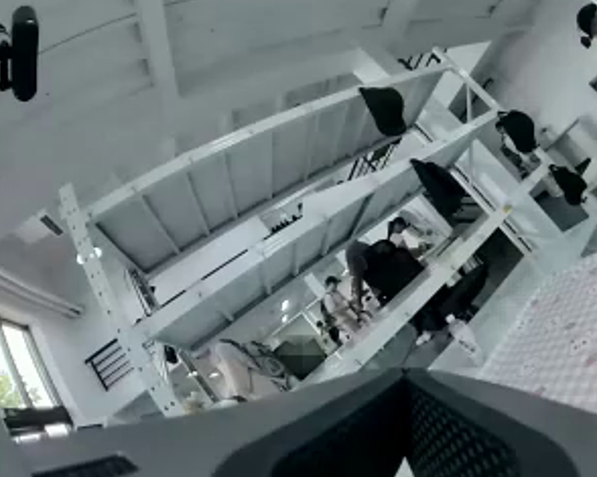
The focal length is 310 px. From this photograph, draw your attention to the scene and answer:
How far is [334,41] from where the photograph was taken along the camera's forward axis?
7.121ft

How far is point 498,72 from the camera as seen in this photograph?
146.14 inches

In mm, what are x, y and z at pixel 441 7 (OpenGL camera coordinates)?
(1255, 2356, -2385)

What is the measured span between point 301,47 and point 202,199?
148.4 cm

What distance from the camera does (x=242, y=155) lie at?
1.246 meters

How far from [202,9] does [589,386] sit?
2.287 meters

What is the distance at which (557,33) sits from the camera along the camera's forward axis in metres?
2.724

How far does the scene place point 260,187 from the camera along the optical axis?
156.4 cm

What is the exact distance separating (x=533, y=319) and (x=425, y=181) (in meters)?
0.661

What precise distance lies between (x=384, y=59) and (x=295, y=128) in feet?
4.643

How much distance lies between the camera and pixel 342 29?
7.255 feet

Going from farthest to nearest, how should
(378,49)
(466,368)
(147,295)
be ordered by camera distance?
(378,49) → (147,295) → (466,368)

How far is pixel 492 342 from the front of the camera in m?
1.002

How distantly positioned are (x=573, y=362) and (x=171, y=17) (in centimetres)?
226.2

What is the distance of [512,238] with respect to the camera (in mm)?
1767

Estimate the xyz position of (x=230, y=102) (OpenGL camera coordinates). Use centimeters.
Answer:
(-47.2, 85.7, -197.4)

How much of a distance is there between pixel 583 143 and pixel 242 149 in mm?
4683

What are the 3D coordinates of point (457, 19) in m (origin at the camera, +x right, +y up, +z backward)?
(1.587, 2.487, -2.633)

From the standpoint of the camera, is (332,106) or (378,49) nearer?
(332,106)

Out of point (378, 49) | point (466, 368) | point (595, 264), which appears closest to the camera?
point (595, 264)

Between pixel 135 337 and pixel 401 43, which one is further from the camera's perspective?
pixel 401 43

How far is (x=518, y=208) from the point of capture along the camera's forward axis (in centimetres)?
166.9

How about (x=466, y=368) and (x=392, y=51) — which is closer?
(x=466, y=368)
